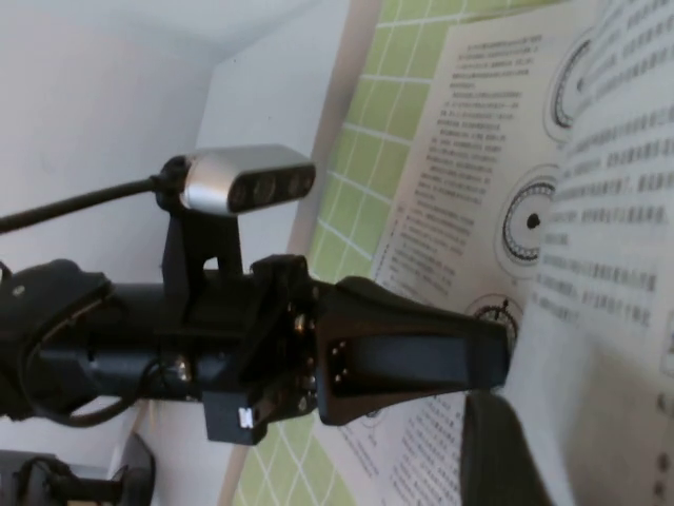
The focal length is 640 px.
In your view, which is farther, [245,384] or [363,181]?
[363,181]

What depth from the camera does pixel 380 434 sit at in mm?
334

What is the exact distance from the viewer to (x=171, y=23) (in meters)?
0.992

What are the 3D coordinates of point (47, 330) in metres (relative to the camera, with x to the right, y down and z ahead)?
(-0.132, 0.029, 0.297)

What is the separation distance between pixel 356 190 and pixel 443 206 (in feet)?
0.512

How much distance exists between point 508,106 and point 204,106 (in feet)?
3.063

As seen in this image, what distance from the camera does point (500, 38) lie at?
33.0 cm

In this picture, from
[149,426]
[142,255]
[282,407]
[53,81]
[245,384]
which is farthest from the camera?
[142,255]

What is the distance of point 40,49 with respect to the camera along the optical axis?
104.5 cm

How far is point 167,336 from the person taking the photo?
270 millimetres

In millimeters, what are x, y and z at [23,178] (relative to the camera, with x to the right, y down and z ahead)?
(-525, -150, 1089)

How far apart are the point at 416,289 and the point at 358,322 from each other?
99 millimetres

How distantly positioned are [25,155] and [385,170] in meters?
0.849

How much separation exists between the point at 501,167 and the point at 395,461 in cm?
14.8

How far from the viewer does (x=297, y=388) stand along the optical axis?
0.855 feet

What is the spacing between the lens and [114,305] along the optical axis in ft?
0.981

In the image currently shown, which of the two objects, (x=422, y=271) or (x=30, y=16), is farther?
(x=30, y=16)

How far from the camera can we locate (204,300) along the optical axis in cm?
27.6

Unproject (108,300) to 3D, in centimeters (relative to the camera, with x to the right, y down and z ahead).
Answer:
(-10.7, 1.6, 30.3)

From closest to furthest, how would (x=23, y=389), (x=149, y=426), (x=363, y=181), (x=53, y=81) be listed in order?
(x=23, y=389) → (x=363, y=181) → (x=149, y=426) → (x=53, y=81)

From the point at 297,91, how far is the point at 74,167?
591 millimetres

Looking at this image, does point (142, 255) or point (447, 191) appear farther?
point (142, 255)

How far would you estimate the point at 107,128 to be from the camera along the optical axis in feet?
3.659
